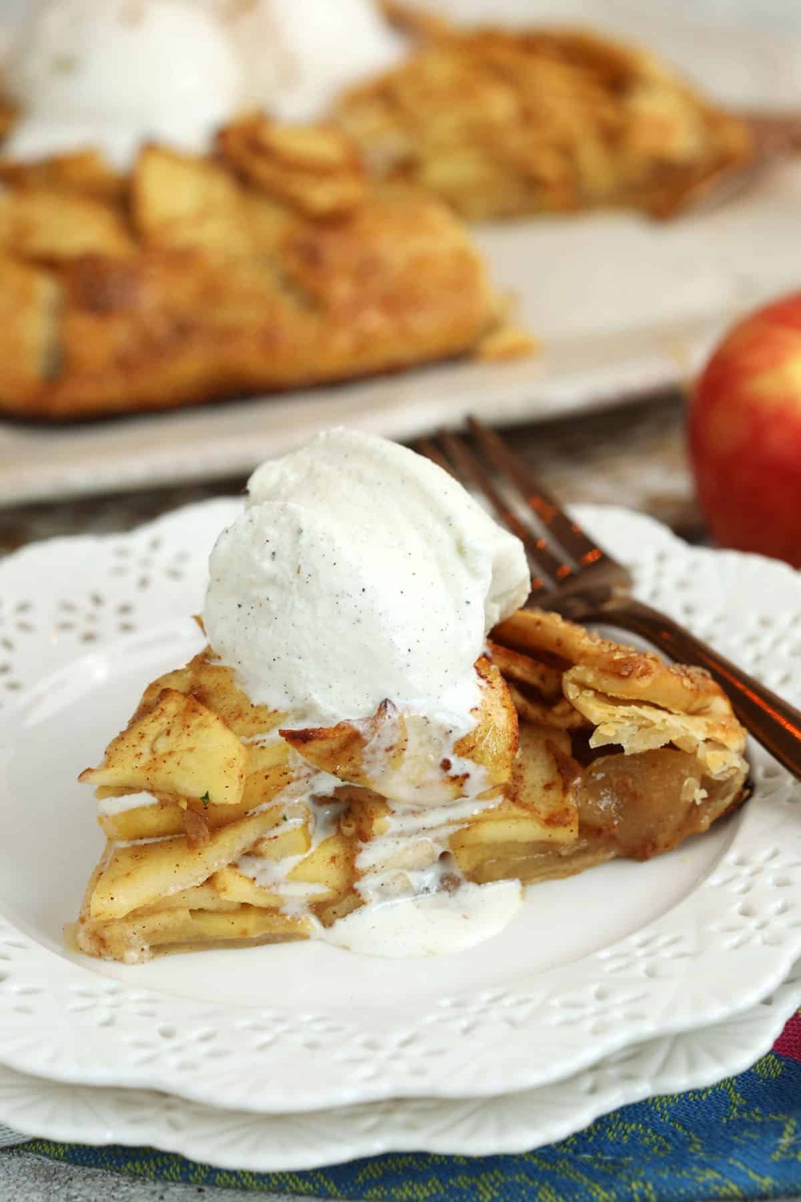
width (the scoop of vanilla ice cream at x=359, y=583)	56 mm
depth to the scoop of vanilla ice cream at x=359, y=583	387 mm
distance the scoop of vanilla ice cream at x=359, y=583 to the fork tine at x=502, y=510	118 mm
